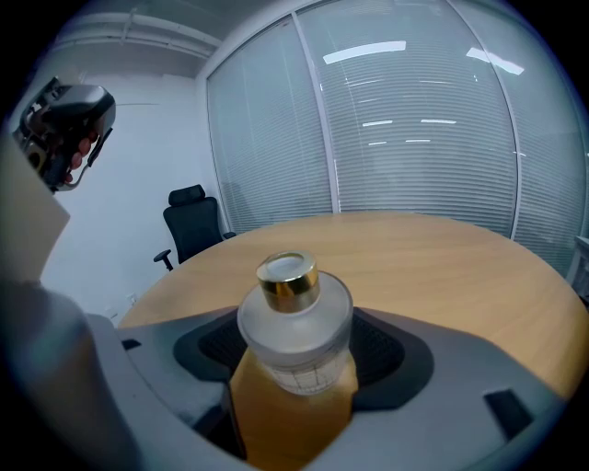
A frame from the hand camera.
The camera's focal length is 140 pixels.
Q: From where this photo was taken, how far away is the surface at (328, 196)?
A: About 77.7 centimeters.
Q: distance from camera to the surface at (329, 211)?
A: About 80.4 centimeters.
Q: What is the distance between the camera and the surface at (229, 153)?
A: About 100.2 centimeters.
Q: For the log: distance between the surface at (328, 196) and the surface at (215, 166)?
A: About 112.2 centimeters.
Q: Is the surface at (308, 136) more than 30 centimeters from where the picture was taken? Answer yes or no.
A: Yes.
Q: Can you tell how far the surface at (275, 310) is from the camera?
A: About 7.1 centimeters.
